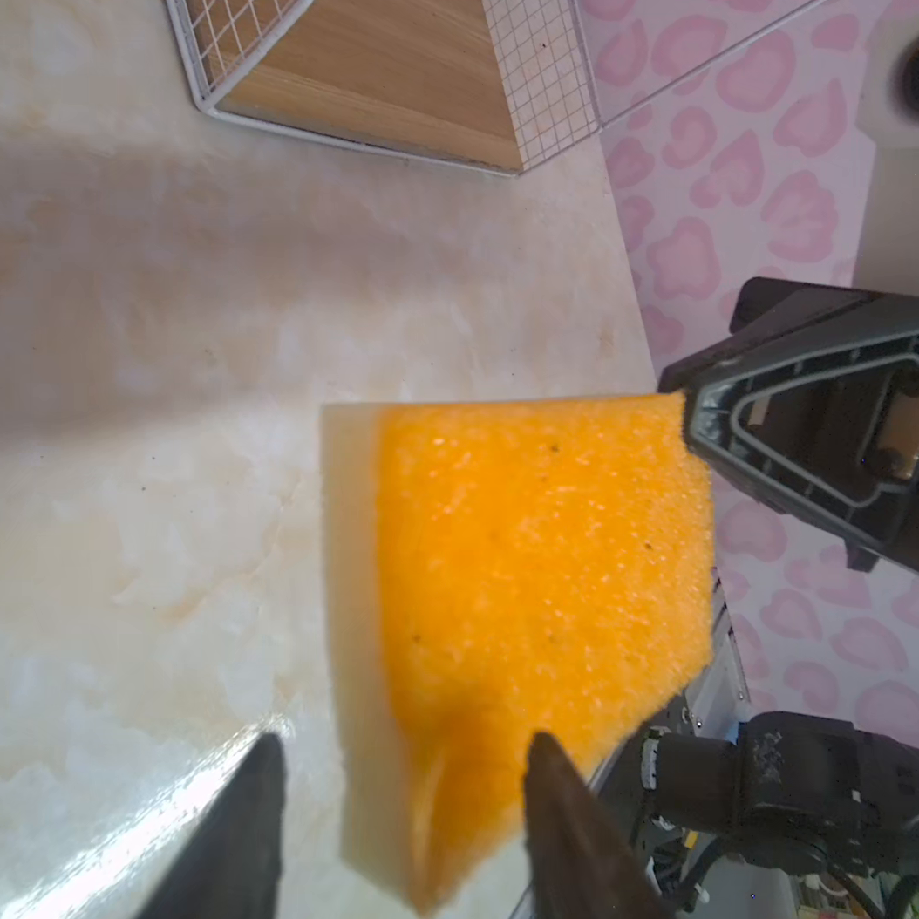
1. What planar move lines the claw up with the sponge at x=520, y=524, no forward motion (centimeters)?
It needs 2.2 cm to the right and 2.7 cm up.
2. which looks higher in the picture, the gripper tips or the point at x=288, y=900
The gripper tips are higher in the picture.
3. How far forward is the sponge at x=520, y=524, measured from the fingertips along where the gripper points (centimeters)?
2.5 cm in the pointing direction.
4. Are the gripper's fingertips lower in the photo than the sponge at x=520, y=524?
Yes.
